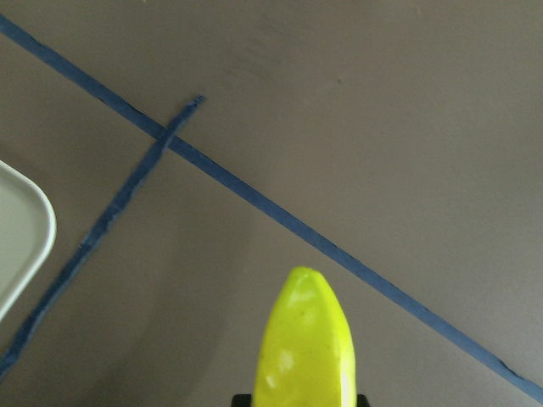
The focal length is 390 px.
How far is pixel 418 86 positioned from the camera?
31.0 cm

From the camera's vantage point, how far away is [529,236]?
0.314 meters

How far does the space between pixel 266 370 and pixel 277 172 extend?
16.7cm

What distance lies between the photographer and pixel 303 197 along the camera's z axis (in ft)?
0.927

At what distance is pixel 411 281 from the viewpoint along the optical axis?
29.0cm

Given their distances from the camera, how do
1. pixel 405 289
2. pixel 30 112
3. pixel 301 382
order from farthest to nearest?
pixel 405 289 > pixel 30 112 > pixel 301 382

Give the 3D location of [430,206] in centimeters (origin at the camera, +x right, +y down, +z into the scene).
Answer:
(12.1, 0.1, 30.0)

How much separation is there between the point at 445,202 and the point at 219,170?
0.173 m

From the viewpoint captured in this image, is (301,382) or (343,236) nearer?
(301,382)

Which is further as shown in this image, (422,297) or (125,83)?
(422,297)

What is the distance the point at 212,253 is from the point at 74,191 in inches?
3.83

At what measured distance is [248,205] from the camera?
274 millimetres

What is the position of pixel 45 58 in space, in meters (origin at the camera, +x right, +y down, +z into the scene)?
(-0.150, -0.097, 0.260)

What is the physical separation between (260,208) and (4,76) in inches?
7.36

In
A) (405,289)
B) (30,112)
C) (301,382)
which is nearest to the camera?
(301,382)

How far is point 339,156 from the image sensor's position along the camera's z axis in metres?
0.291

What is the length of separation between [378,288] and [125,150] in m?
0.201

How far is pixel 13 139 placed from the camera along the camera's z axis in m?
0.251

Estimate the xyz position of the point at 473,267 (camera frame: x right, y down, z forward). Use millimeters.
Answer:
(154, 47, 301)

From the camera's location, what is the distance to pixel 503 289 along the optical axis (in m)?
0.304

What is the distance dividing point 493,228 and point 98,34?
0.323 meters

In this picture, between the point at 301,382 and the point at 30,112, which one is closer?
the point at 301,382

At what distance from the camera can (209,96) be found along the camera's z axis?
0.278m
